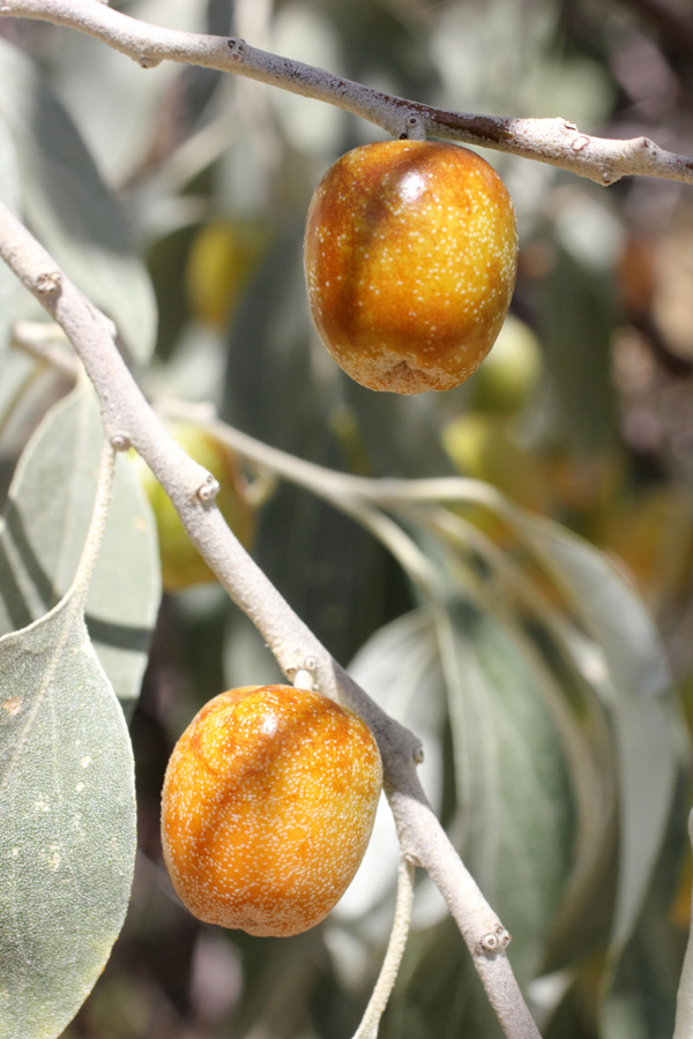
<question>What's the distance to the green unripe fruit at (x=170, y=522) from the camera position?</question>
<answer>around 13.0 cm</answer>
